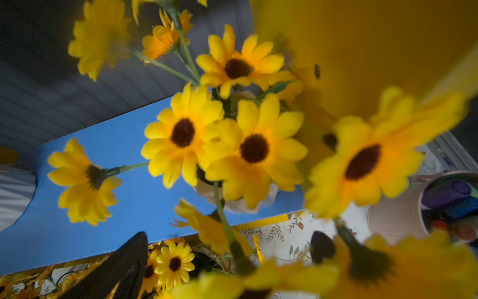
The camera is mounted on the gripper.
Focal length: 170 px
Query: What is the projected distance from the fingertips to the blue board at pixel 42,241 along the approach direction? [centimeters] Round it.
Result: 9 cm from the fingertips.
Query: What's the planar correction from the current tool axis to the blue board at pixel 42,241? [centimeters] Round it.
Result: Go 26 cm to the left and 12 cm down.
